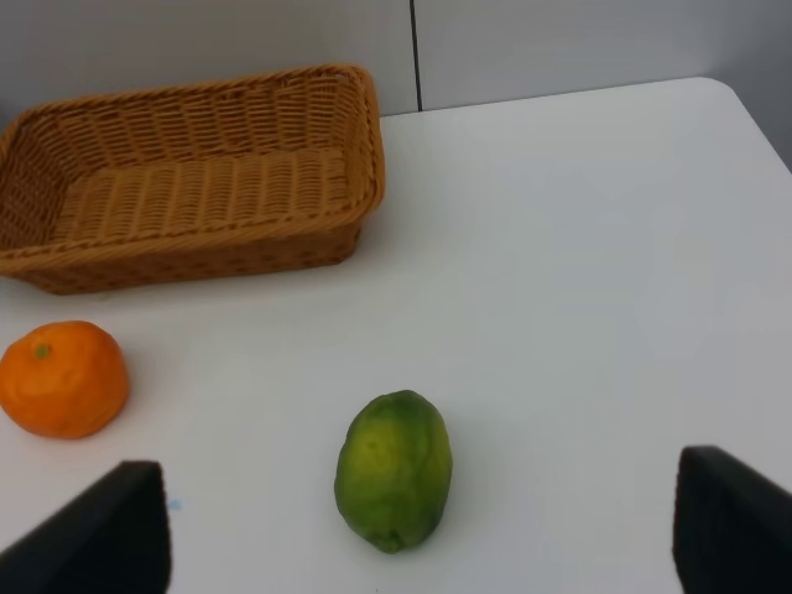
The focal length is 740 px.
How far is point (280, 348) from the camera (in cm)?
49.8
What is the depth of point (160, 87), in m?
0.61
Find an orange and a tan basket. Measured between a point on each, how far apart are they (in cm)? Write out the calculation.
Orange: at (64, 380), depth ≈ 43.6 cm
Tan basket: at (245, 176), depth ≈ 62.1 cm
Gap across the image ≈ 16.4 cm
Depth gap = 62.1 − 43.6 = 18.5 cm
Distance = √(gap across the image² + depth gap²) = √(16.4² + 18.5²) = 24.7 cm
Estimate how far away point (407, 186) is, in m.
0.60
